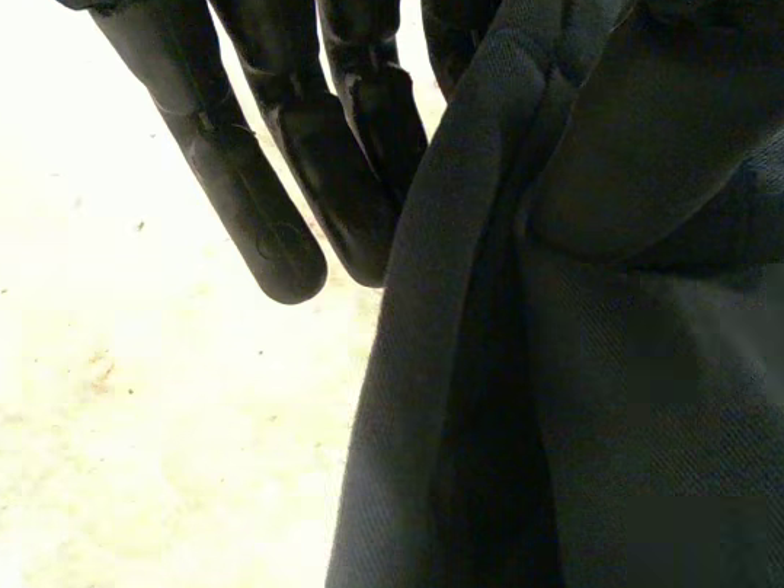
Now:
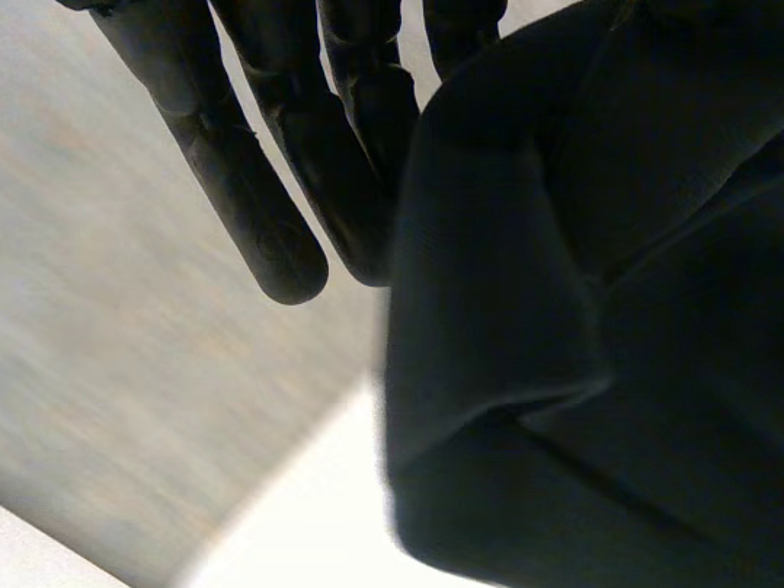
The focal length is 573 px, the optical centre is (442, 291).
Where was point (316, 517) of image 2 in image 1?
out of view
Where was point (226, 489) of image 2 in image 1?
out of view
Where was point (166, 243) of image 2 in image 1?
[203, 488]
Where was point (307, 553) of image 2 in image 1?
out of view
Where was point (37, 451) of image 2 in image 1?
out of view
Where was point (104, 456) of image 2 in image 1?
out of view
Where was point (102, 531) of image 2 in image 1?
out of view
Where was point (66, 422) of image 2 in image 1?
out of view
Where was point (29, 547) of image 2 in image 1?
out of view
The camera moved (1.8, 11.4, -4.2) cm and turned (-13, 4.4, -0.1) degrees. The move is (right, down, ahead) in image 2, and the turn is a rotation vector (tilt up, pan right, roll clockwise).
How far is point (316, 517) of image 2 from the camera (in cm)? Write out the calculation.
Same point in image 1: out of view, so can't triangulate
Depth: about 52.7 cm
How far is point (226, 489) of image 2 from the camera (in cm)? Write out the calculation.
Same point in image 1: out of view, so can't triangulate
Depth: about 64.7 cm
